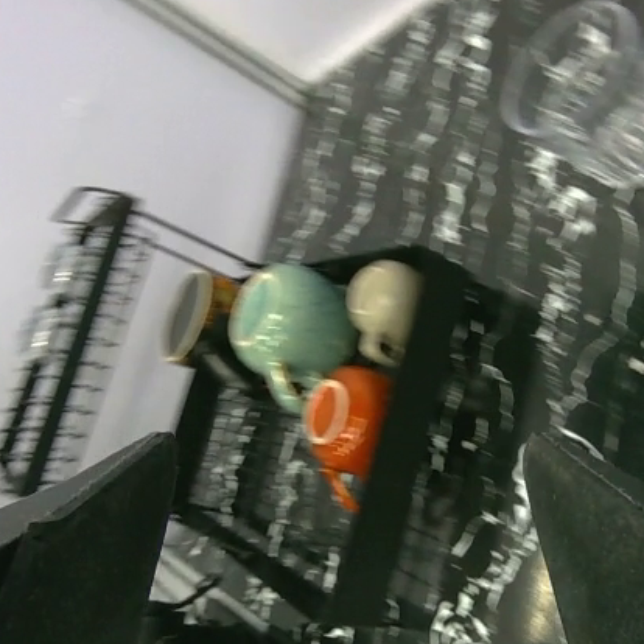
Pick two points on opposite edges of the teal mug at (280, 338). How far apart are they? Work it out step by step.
True size: about 10.3 cm
Edge pixels: (252, 369), (330, 284)
Apparent size = sqrt((330 - 252)^2 + (369 - 284)^2) = 115 px
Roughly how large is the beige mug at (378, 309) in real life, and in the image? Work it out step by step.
True size: about 7.7 cm
Edge pixels: (366, 356), (392, 260)
Apparent size = sqrt((392 - 366)^2 + (356 - 260)^2) = 99 px
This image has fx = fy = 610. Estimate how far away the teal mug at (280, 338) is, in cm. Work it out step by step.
Distance from the camera = focal length * true size / apparent size = 610 * 10.3 / 115 = 54.6 cm
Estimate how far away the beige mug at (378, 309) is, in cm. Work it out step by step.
Distance from the camera = focal length * true size / apparent size = 610 * 7.7 / 99 = 47.4 cm
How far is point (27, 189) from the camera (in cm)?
76.0
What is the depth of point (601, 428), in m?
0.371
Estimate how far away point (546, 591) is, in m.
0.367
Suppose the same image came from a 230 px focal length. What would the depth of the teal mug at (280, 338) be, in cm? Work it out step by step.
Distance from the camera = focal length * true size / apparent size = 230 * 10.3 / 115 = 20.6 cm
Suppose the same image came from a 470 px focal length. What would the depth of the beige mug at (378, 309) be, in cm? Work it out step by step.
Distance from the camera = focal length * true size / apparent size = 470 * 7.7 / 99 = 36.6 cm
